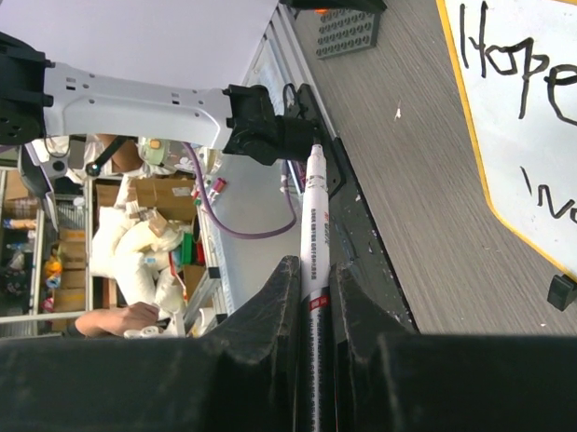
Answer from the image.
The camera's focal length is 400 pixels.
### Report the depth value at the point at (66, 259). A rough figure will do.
372cm.

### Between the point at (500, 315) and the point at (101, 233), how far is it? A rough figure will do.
366cm.

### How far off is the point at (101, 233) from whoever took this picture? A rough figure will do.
354cm.

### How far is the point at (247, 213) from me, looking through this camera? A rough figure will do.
83cm.

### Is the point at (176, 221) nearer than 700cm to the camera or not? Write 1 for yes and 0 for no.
1

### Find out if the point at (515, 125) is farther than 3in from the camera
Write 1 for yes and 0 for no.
1

